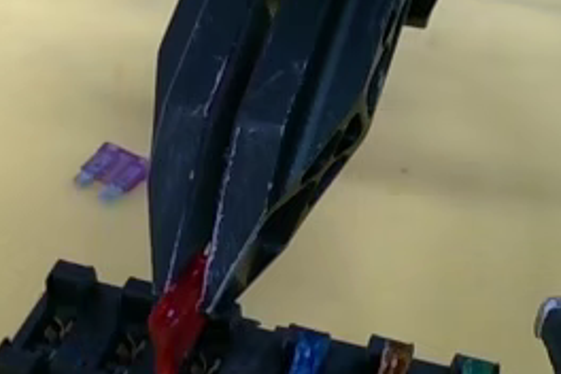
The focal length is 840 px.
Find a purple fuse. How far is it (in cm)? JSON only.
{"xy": [115, 173], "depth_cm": 24.7}
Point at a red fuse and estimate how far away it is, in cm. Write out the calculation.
Location: (175, 324)
Opposite edges: (155, 363), (209, 255)
Apparent size = sqrt((209 - 155)^2 + (363 - 255)^2) = 121 px
True size ≈ 2.0 cm
Distance from the camera = focal length * true size / apparent size = 840 * 2.0 / 121 = 13.9 cm
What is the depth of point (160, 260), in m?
0.14
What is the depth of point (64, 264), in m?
0.17
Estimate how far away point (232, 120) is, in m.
0.14
